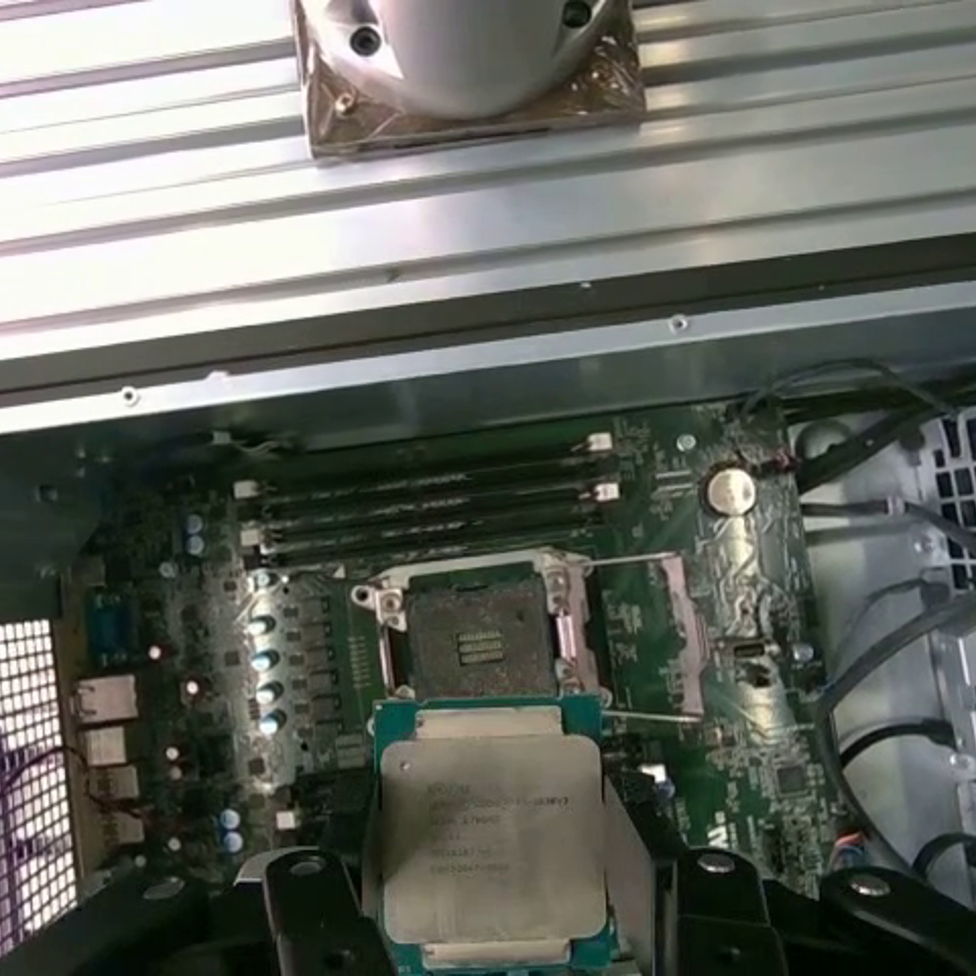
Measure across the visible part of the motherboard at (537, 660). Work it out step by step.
Real size: about 30.1 cm
Opposite edges: (76, 685), (815, 645)
Size in the image = sqrt((815 - 76)^2 + (685 - 645)^2) = 740 px
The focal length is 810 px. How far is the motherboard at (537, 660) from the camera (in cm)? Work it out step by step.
Distance from the camera = focal length * real size / size in the image = 810 * 30.1 / 740 = 32.9 cm
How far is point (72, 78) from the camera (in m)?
0.383
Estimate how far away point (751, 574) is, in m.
0.341
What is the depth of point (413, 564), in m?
0.343
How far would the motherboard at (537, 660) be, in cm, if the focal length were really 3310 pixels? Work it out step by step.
Distance from the camera = focal length * real size / size in the image = 3310 * 30.1 / 740 = 134.6 cm
